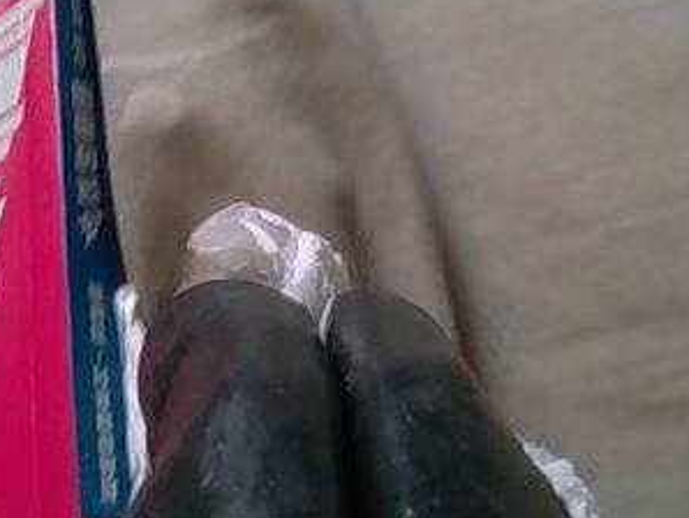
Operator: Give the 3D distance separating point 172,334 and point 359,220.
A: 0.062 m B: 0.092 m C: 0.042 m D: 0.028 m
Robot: C
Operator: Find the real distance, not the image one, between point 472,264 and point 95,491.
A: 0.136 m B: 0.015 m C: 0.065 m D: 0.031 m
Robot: C
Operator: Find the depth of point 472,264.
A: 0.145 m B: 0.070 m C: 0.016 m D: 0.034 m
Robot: A
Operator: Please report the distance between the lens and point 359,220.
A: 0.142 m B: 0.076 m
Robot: A
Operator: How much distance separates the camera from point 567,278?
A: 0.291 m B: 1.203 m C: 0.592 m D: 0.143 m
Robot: D
